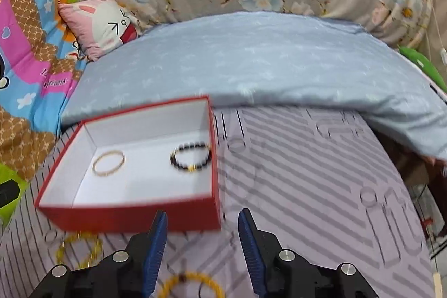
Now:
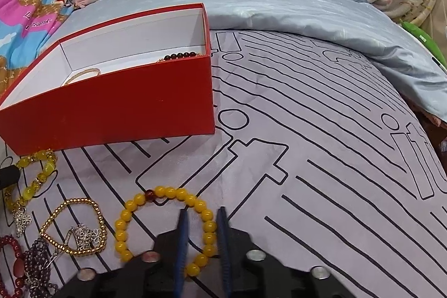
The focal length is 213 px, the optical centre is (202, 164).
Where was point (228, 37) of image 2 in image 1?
[232, 118]
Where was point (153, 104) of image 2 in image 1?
[176, 219]
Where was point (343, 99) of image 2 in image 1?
[328, 184]
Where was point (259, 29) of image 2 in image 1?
[260, 104]
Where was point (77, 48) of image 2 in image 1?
[100, 129]
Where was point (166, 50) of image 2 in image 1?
[179, 136]
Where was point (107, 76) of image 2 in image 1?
[143, 205]
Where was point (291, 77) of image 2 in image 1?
[285, 166]
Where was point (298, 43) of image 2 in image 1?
[294, 119]
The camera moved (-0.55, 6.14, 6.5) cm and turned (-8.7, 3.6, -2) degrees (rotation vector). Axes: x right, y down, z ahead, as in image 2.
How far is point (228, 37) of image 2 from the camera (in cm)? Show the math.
In image 1: (232, 118)
Lens distortion: too large to triangulate
Estimated depth ≈ 27.7 cm
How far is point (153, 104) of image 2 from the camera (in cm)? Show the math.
In image 1: (176, 219)
Lens distortion: small
Corrected for the turn = (176, 219) rotated by (8.7, -3.6, 2) degrees = (162, 185)
Parallax in y = 185 - 104 = 81 px
Pixels from centre = 185 - 164 = 21 px
Depth = (focal length * move down - pixels from centre * move ahead) / parallax = (213 * 6.14 - 21 * 6.5) / 81 = (1307.82 - 136.5) / 81 = 1171.32 / 81 = 14.5 cm
